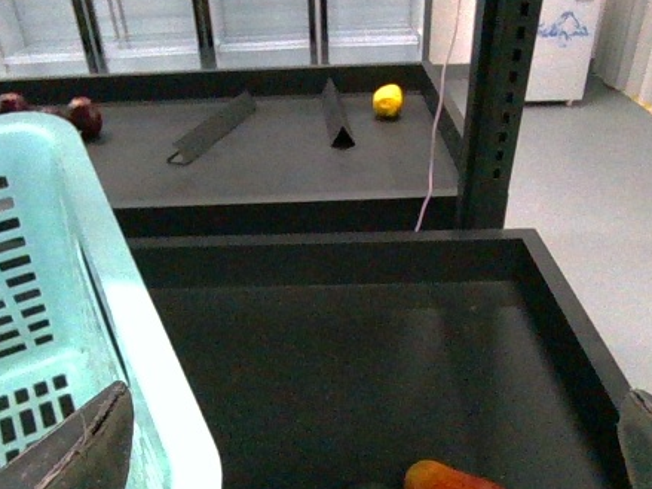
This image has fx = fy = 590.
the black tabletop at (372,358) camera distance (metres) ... 0.719
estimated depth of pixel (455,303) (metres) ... 0.797
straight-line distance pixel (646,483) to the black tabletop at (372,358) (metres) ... 0.638
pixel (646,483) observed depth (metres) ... 0.090
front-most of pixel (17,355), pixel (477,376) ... pixel (17,355)
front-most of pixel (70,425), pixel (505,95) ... pixel (70,425)
